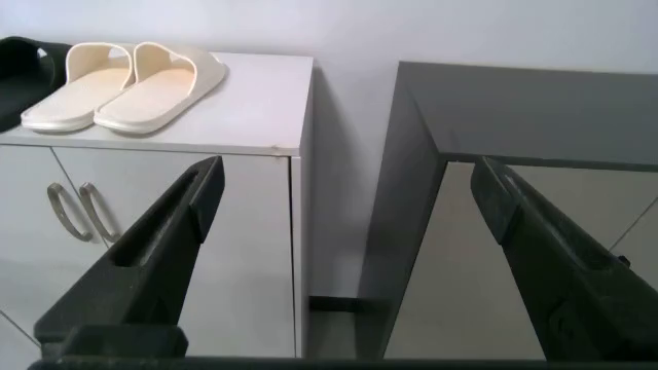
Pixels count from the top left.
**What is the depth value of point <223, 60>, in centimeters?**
50.4

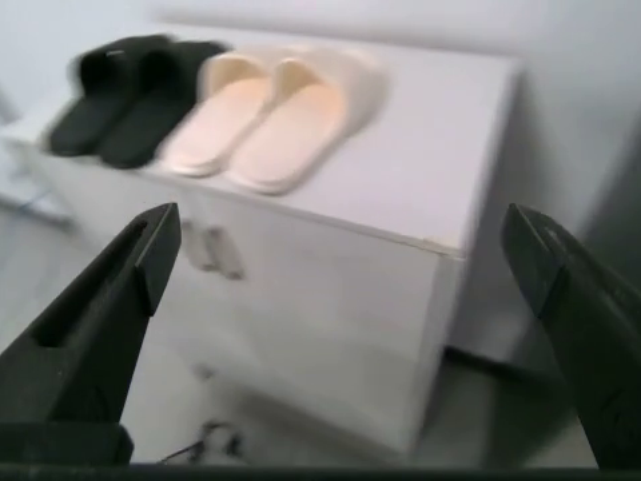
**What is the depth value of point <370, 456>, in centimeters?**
85.9

